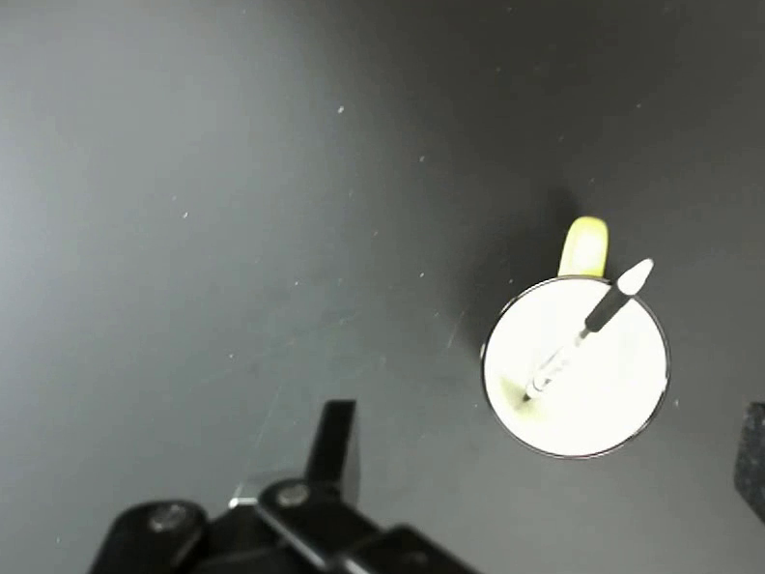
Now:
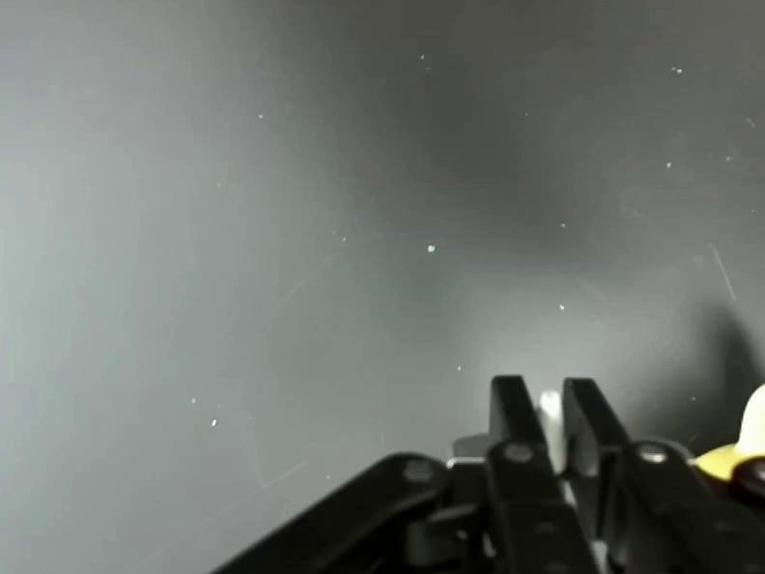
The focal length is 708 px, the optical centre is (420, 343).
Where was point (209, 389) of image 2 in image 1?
[185, 191]
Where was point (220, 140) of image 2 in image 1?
[215, 26]
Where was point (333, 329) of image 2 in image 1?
[271, 158]
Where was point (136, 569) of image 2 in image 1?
[120, 315]
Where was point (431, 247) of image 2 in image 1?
[340, 109]
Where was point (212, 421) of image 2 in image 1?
[185, 214]
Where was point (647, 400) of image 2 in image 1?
[475, 229]
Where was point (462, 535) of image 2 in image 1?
on the gripper
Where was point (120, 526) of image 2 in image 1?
[114, 282]
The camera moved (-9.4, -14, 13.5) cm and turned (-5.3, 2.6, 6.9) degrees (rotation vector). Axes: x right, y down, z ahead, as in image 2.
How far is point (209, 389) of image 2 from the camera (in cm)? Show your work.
Match in image 1: (185, 191)
Lens distortion: small
Corrected for the turn = (185, 191) rotated by (5.3, -2.6, -6.9) degrees = (122, 151)
Shift in y = 151 − 389 = -238 px
Pixels from centre = 151 − 343 = -192 px
Depth = (focal length × move down − pixels from centre × move ahead) ÷ shift = (708 × (-14) − (-192) × 13.5) ÷ (-238) = (-9912 − (-2592)) ÷ (-238) = -7320 ÷ (-238) = 30.8 cm
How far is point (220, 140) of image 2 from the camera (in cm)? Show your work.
Match in image 1: (215, 26)
Lens distortion: small
Corrected for the turn = (215, 26) rotated by (5.3, -2.6, -6.9) degrees = (126, -31)
Shift in y = -31 − 140 = -171 px
Pixels from centre = -31 − 343 = -374 px
Depth = (focal length × move down − pixels from centre × move ahead) ÷ shift = (708 × (-14) − (-374) × 13.5) ÷ (-171) = (-9912 − (-5049)) ÷ (-171) = -4863 ÷ (-171) = 28.4 cm
